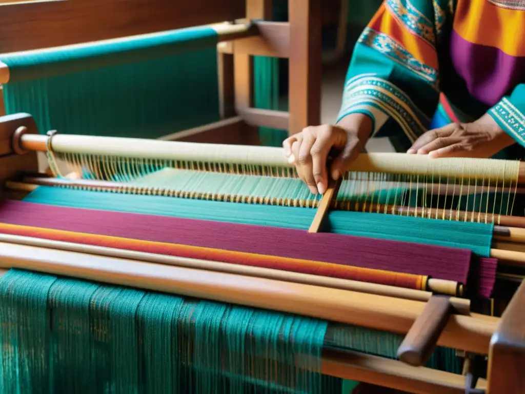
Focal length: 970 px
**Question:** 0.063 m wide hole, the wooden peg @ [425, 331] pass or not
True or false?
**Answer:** True

